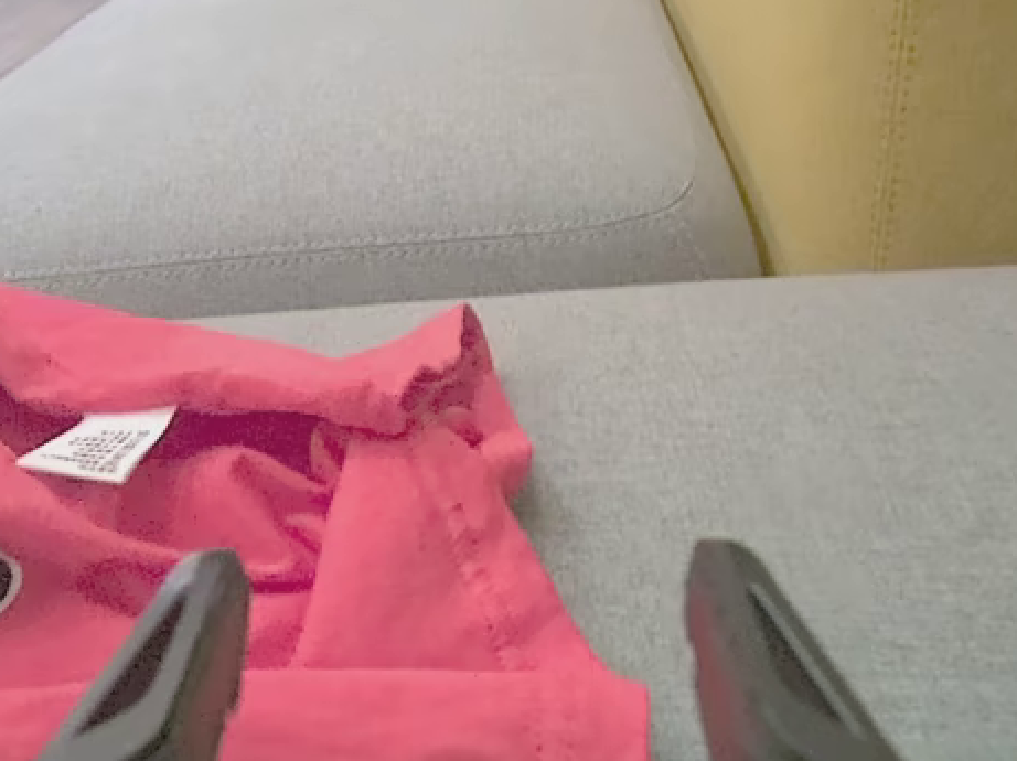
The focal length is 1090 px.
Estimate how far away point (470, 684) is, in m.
0.179
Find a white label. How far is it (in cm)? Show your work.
Location: (100, 446)
Endpoints: (22, 458), (156, 445)
Size in the image = sqrt((156 - 22)^2 + (458 - 445)^2) = 135 px
Physical size ≈ 3.0 cm
Depth = focal length * physical size / size in the image = 1090 * 3.0 / 135 = 24.2 cm
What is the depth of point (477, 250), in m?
0.533
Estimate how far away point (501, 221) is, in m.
0.536
